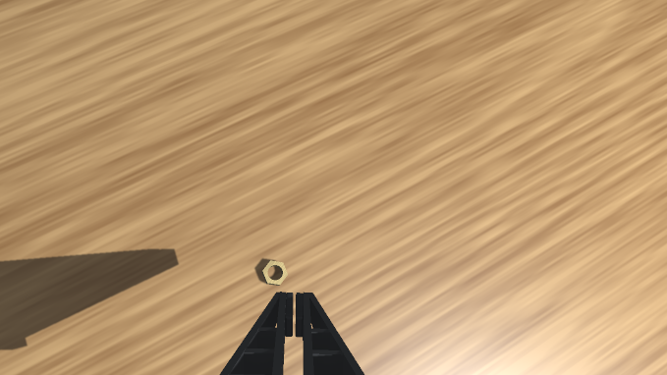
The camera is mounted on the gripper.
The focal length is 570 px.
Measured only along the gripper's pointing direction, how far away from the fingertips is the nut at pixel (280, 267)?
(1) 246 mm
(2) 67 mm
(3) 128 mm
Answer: 2
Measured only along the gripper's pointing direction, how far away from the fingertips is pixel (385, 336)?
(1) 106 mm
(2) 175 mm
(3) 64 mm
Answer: 3
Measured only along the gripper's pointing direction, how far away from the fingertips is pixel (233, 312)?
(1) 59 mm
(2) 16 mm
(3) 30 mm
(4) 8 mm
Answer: 1
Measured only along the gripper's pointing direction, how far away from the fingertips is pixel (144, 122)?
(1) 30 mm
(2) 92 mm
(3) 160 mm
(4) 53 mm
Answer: 2
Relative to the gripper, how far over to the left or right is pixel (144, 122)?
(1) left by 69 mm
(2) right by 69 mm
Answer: 1
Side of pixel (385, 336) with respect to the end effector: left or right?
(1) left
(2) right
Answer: 2
